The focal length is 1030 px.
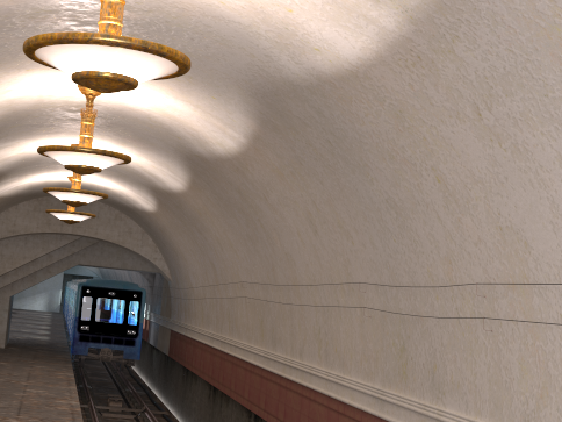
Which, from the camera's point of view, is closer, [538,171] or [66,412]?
[538,171]

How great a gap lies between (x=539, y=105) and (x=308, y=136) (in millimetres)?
3695

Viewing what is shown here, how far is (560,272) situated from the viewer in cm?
608

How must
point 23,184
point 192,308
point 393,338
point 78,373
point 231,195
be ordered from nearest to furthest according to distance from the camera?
point 393,338, point 231,195, point 23,184, point 192,308, point 78,373

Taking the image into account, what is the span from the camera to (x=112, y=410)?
24.8 m

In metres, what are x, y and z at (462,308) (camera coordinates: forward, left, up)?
(7.59, -1.29, -0.70)

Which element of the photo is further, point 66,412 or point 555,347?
point 66,412

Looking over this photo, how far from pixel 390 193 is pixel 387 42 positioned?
2073mm

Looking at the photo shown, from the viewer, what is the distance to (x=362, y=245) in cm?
946

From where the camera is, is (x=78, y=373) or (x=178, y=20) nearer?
(x=178, y=20)

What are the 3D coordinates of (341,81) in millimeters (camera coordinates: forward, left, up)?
(7358, -422, 907)

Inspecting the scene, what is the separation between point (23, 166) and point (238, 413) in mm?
5612

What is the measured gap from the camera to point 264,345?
577 inches

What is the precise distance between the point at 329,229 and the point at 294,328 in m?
2.90

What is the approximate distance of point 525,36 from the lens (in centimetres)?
511

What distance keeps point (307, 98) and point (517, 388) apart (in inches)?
109

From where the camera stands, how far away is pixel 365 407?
9867mm

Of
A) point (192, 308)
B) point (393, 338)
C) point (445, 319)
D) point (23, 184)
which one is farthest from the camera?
point (192, 308)

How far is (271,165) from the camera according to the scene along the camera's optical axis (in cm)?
1072

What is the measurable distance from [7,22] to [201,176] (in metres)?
6.27

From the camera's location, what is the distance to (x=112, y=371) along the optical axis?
1388 inches

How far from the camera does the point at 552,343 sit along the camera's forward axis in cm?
634

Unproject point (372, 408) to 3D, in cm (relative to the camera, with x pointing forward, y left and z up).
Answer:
(968, -83, -183)
